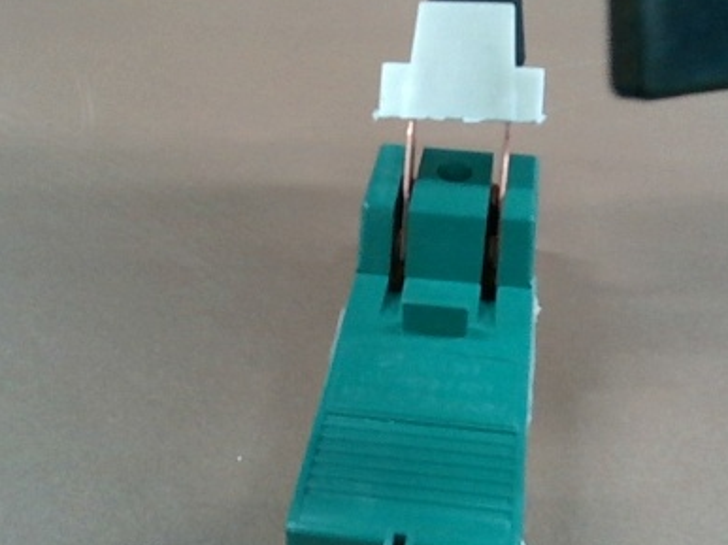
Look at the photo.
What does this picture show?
A green knife switch with a white handle and two copper-coloured blades sits on a plain brown surface, with dark gripper parts at the top edge.
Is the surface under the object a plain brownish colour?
Yes, it's plain and brownish.
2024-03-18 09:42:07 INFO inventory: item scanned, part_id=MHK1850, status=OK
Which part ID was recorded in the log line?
The recorded part ID was MHK1850.
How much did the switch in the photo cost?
The photo can't tell us its price.
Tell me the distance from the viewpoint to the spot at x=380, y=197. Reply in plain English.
In this image, the depth of the spot at x=380, y=197 is roughly 17.5 cm.
